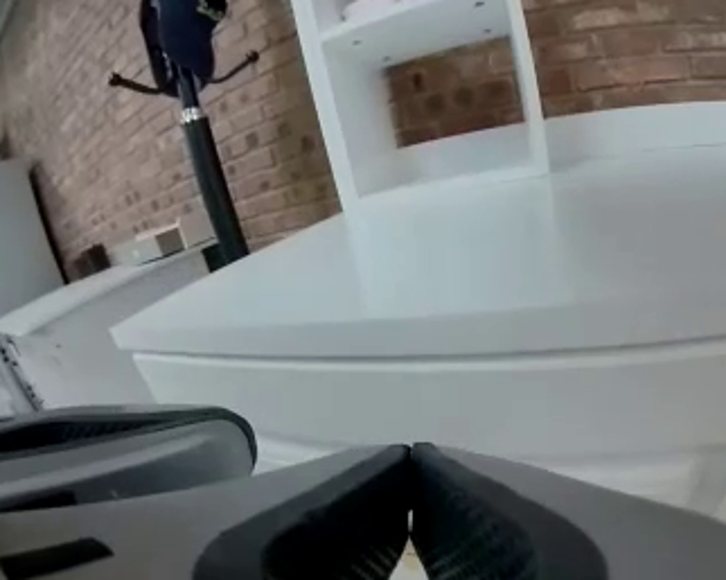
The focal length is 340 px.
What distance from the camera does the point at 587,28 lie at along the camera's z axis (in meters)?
0.48

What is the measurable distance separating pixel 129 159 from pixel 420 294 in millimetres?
1473

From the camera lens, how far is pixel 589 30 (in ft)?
1.57

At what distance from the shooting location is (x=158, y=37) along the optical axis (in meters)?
0.47

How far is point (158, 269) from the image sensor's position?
2.824 feet

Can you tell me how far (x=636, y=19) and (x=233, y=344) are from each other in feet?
2.83

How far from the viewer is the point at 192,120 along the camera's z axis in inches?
21.83

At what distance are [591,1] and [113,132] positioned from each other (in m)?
1.61

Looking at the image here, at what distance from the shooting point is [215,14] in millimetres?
504

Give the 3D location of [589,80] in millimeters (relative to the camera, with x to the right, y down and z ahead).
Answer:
(449, -429, 523)

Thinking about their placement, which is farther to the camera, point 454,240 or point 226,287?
point 226,287

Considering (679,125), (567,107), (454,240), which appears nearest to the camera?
(454,240)

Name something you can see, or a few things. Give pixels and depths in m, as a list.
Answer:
- coat stand (188, 34): 0.486 m

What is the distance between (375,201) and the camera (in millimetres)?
501

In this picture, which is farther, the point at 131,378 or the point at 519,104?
the point at 131,378

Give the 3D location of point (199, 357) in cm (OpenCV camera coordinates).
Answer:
(-8.9, 3.7, 17.8)

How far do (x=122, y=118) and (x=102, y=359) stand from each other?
93.4 centimetres

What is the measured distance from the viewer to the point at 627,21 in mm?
436
